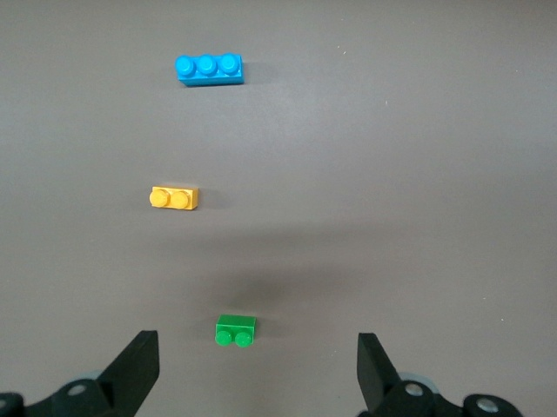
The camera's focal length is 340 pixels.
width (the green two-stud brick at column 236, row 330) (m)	0.047
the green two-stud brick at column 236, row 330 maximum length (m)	0.067
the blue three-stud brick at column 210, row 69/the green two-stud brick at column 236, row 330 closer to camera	blue three-stud brick
